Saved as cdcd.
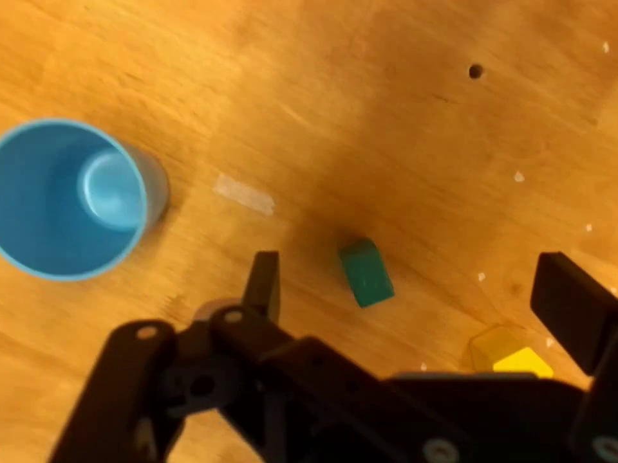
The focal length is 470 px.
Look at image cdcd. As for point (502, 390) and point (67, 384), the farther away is point (67, 384).
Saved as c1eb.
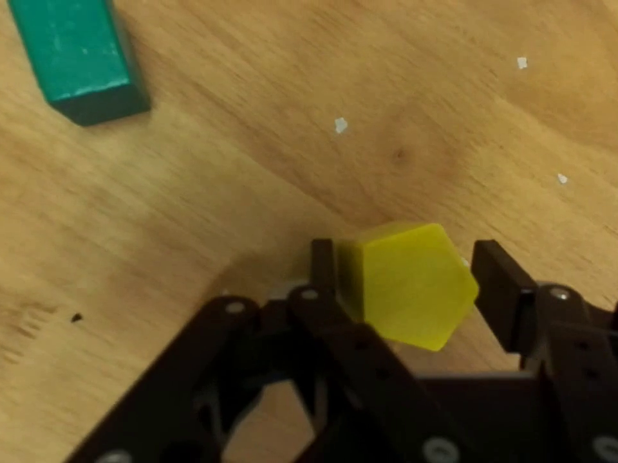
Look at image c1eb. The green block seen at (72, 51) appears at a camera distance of 5.3 inches.
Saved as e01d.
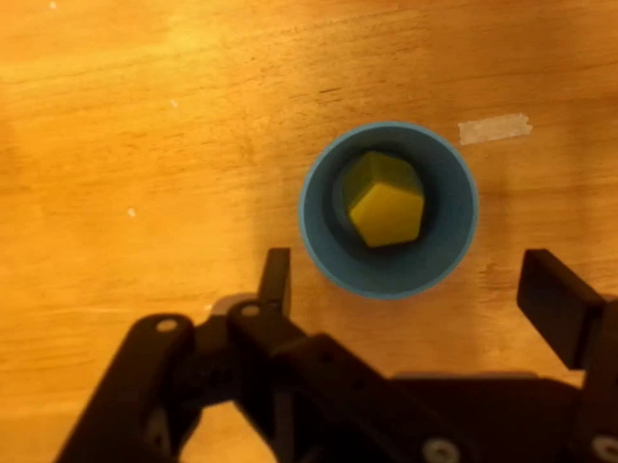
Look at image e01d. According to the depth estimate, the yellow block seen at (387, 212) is 9.0 inches from the camera.
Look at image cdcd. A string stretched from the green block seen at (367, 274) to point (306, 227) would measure 2.1 inches.
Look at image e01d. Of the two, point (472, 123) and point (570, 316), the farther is point (472, 123).
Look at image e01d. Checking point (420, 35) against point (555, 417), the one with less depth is point (555, 417).
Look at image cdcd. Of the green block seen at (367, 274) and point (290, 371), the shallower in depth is point (290, 371).
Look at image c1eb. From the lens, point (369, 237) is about 6.2 inches away.
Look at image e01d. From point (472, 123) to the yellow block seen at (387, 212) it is 3.1 inches.
